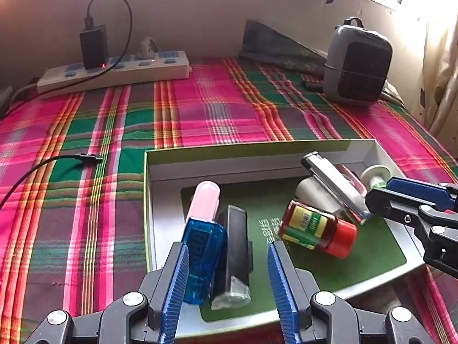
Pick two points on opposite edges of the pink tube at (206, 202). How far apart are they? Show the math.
True size ≈ 1.9 cm
Endpoints: (192, 199), (218, 205)
Apparent size = √((218 − 192)² + (205 − 199)²) = 27 px
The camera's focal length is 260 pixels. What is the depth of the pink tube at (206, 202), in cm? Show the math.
Distance from the camera = focal length × true size ÷ apparent size = 260 × 1.9 ÷ 27 = 18.3 cm
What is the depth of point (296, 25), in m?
0.461
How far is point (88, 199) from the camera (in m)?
0.208
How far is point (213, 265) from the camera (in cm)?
15.3
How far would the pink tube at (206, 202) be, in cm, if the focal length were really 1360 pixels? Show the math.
Distance from the camera = focal length × true size ÷ apparent size = 1360 × 1.9 ÷ 27 = 95.7 cm
